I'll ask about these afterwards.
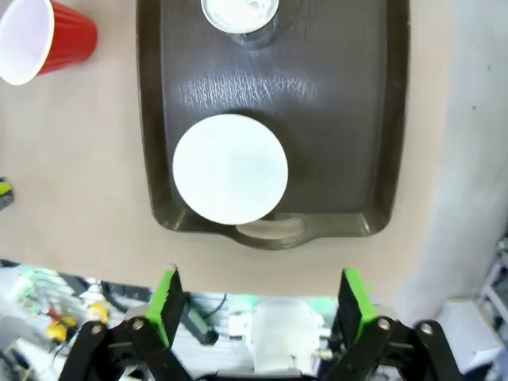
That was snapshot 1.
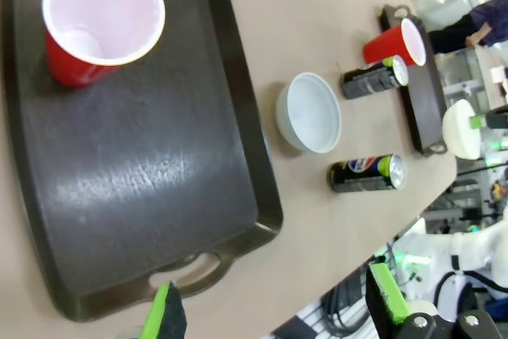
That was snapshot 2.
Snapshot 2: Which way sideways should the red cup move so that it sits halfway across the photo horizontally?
left
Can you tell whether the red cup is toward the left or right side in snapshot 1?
left
